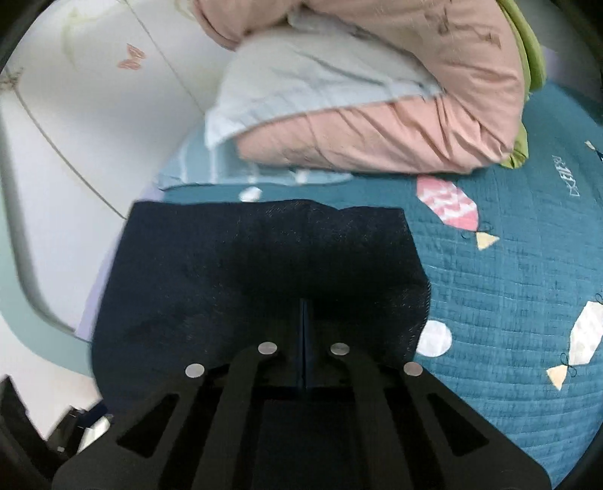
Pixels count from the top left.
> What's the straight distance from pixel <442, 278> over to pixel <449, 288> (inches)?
0.5 in.
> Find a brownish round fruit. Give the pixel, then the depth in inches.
This photo doesn't show any brownish round fruit.
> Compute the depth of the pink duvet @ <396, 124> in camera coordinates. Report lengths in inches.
9.1 in.
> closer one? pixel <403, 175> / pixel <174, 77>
Pixel <403, 175>.
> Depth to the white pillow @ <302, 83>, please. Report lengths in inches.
9.9 in.
